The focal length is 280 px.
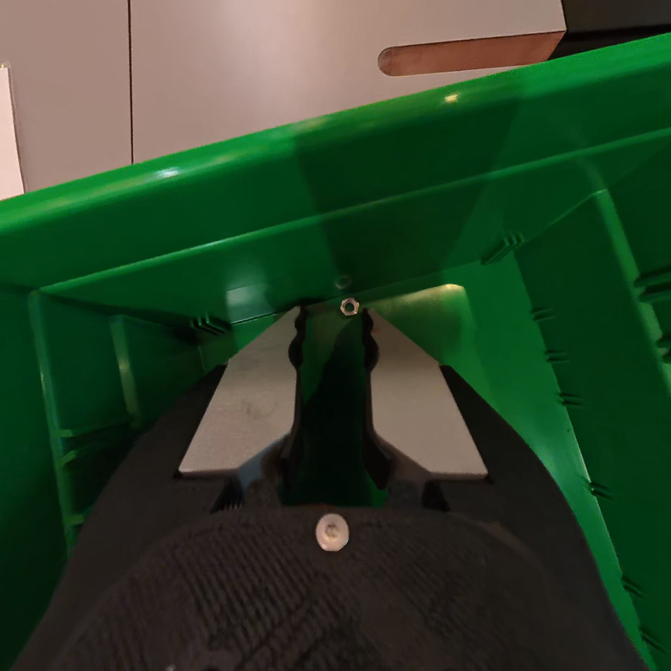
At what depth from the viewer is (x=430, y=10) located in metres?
0.177

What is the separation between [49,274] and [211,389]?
54 millimetres

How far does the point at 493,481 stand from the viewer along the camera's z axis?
6.2 centimetres

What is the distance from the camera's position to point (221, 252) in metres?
0.088

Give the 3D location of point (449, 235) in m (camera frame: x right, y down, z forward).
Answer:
(0.047, -0.042, 0.117)

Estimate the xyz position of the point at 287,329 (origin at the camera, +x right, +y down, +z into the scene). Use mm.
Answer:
(-19, -2, 113)

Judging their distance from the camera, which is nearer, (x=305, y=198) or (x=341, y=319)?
(x=305, y=198)

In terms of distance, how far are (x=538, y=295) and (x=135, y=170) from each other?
6.77 inches

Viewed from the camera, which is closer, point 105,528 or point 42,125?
point 105,528

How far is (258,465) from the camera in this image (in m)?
0.066

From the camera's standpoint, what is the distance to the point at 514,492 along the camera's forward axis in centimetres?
5.9

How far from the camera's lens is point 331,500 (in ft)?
0.482

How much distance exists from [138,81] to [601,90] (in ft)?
0.774

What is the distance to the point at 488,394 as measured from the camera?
5.91 inches

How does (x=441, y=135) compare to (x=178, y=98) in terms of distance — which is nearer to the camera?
(x=441, y=135)

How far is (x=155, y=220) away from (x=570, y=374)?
0.598 ft

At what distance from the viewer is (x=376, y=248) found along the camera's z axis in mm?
113
